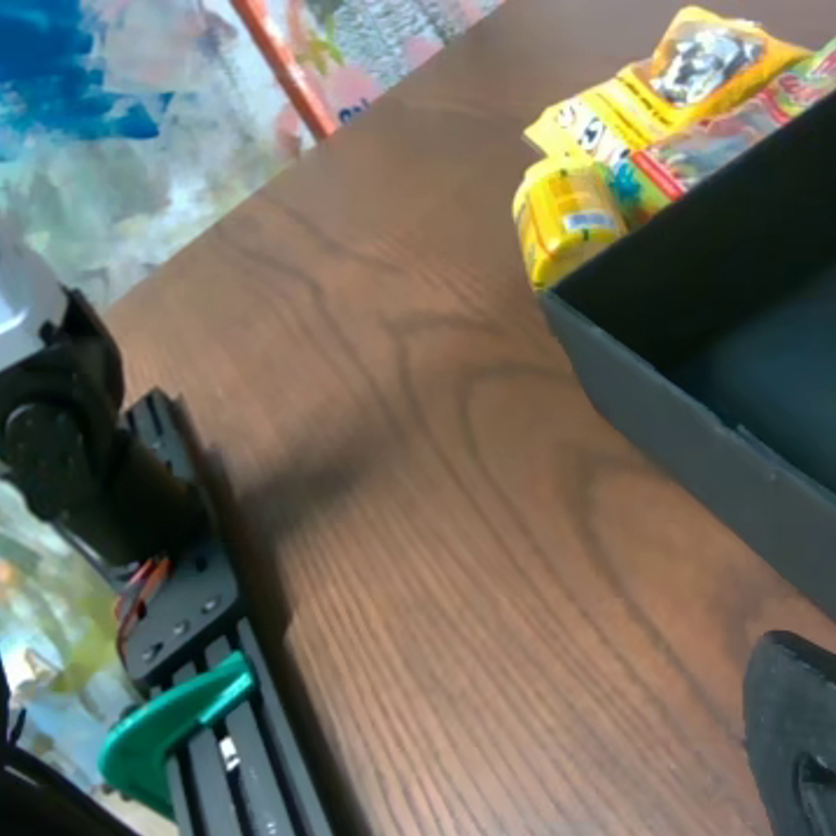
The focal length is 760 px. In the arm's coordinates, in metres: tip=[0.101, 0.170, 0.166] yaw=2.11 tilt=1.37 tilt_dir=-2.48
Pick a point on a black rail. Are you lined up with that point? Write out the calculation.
Black rail: at (269, 753)
Spot straight below the gripper: below the image
Error right in the image ~ -0.144 m
Error up in the image ~ 0.102 m
Image right, in the arm's axes = (cos(yaw), sin(yaw)) = (cos(2.11), sin(2.11)) = (-0.513, 0.858)
Image up, in the arm's axes = (-sin(yaw), cos(yaw)) = (-0.858, -0.513)
Move = error right * image right + error up * image up = -0.144 * (-0.513, 0.858) + 0.102 * (-0.858, -0.513) = (-0.014, -0.176) m
Goal = tip + move = (0.101, 0.170) + (-0.014, -0.176) = (0.087, -0.006) m
Distance to move = sqrt((-0.014)**2 + (-0.176)**2) = 0.177 m
Lined up (within 0.02 m)? 0.177 >= 0.02, so no
